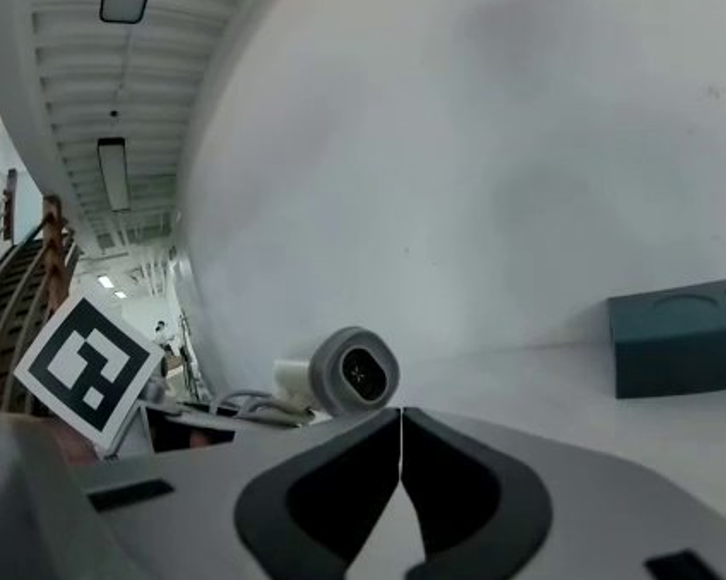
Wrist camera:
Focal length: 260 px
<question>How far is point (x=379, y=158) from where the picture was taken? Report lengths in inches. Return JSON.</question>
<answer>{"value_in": 19.7}</answer>
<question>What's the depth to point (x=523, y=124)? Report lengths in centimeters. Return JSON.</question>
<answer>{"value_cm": 29.7}</answer>
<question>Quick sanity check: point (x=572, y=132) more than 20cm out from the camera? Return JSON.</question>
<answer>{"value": true}</answer>
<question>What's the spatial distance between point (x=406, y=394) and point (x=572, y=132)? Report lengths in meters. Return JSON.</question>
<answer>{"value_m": 0.477}</answer>
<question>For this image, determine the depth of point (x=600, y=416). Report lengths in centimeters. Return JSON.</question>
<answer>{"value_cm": 18.2}</answer>
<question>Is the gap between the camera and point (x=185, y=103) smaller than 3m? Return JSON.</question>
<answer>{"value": true}</answer>
